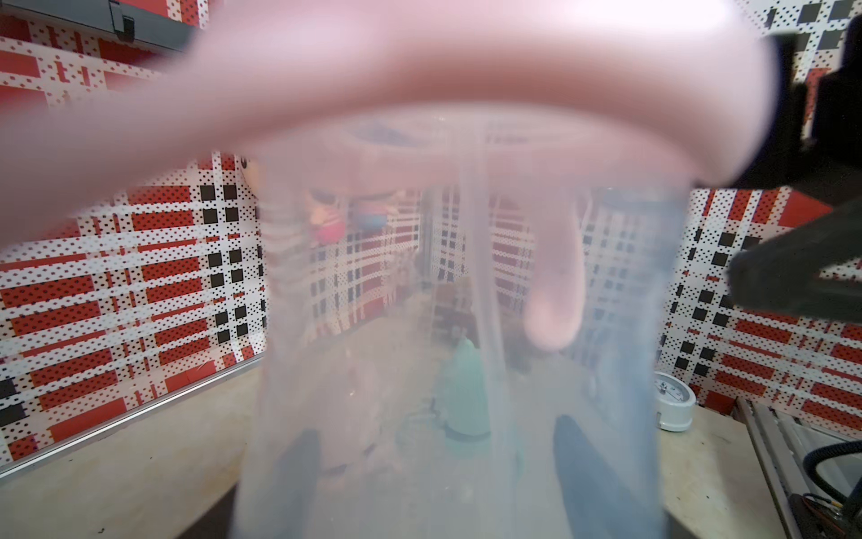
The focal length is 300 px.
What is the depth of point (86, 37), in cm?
32.6
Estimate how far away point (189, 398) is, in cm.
46.0
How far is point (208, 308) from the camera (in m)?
0.505
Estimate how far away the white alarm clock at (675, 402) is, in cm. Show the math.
Real size ≈ 8.0 cm
Endpoints: (675, 377), (675, 431)
Apparent size = 431 − 377 = 54 px
Distance = focal length × real size / apparent size = 300 × 8.0 / 54 = 44.4 cm
